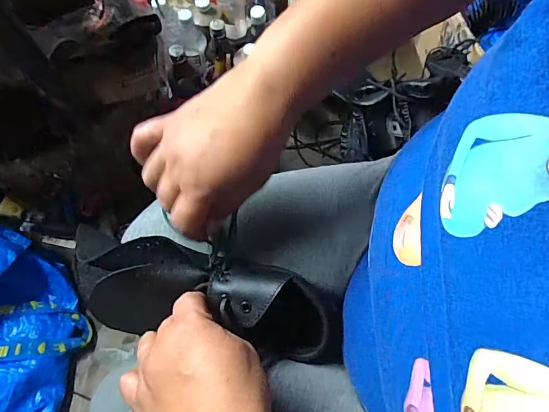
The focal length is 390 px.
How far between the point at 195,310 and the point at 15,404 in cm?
56.1

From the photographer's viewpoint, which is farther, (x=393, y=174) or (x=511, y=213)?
(x=393, y=174)

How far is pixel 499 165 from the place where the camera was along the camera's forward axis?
162 millimetres

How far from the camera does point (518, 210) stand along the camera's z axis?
0.506 ft

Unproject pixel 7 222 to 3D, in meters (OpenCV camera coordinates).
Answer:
(-0.502, 0.031, 0.733)

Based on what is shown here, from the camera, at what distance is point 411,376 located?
212mm

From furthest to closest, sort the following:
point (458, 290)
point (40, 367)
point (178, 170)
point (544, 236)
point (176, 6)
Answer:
point (176, 6) → point (40, 367) → point (178, 170) → point (458, 290) → point (544, 236)

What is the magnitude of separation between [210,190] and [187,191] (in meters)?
0.016

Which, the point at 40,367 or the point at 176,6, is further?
the point at 176,6

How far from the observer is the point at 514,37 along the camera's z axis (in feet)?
0.534

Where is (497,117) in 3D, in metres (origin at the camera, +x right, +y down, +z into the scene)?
(0.094, -0.037, 0.164)

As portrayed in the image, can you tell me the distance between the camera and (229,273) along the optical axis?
12.40 inches

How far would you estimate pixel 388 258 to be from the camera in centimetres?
23.8

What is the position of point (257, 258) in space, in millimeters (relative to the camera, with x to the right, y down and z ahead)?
(-15, 46, 337)

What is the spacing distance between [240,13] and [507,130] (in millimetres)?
876

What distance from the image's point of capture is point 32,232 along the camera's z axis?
75.6 centimetres

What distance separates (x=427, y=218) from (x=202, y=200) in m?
0.146

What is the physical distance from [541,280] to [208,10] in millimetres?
853

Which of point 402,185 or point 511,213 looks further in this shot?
point 402,185

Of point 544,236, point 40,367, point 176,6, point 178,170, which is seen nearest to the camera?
point 544,236

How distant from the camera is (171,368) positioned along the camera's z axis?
236mm

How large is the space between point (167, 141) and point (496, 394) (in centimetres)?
23.8

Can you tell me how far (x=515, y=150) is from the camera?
0.516 ft
